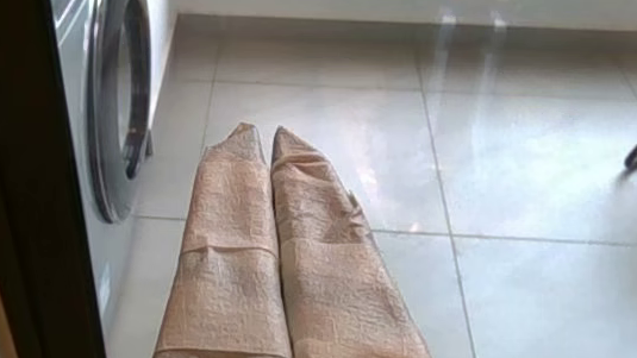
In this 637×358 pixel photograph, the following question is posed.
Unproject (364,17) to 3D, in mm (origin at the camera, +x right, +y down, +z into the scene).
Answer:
(121, -452, 2259)

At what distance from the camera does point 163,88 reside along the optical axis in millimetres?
2048

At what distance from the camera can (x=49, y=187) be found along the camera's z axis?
0.78 meters

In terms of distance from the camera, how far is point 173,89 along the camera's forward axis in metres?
2.04

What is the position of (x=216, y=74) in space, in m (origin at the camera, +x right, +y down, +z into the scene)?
(-0.283, -0.277, 2.092)

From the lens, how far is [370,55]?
2186mm

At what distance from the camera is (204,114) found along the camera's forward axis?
6.479 ft

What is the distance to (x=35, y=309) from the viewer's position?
90.0 centimetres

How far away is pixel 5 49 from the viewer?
2.218 ft

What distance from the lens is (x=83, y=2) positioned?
110.2 cm

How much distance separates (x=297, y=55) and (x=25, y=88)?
1507 mm

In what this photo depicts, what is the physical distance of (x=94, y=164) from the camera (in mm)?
1168

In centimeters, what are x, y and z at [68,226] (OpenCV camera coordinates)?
(-27.6, 5.5, 81.9)
